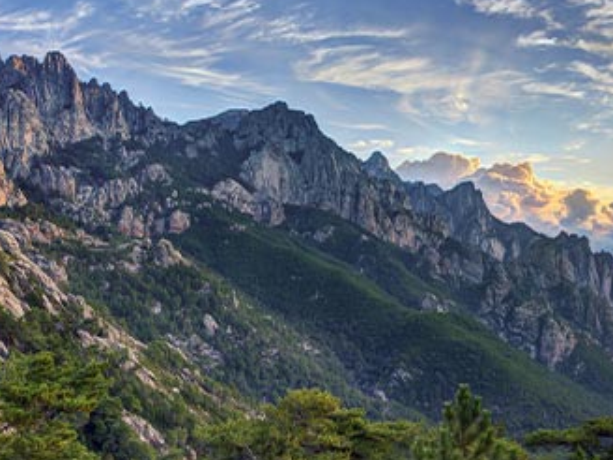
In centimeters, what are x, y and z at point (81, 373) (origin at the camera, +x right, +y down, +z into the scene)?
(-1263, 817, 3749)

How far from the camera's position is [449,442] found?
21.4 meters

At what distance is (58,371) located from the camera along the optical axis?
120ft

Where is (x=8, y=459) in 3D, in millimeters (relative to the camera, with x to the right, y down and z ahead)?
(-14922, 11604, 33444)

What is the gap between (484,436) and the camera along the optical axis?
71.2 feet

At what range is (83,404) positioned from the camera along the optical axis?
34.3 meters

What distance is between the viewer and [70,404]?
3428 centimetres

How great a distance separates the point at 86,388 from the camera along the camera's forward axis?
36.4 meters

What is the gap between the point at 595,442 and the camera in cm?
5308

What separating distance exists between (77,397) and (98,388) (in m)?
2.30

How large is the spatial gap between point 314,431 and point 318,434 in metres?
0.38

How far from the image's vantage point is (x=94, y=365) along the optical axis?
37.9m

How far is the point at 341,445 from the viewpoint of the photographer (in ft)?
109

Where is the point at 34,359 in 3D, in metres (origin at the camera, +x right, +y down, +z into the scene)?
(-14.76, 7.19, 36.38)

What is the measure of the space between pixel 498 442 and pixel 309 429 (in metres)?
12.8
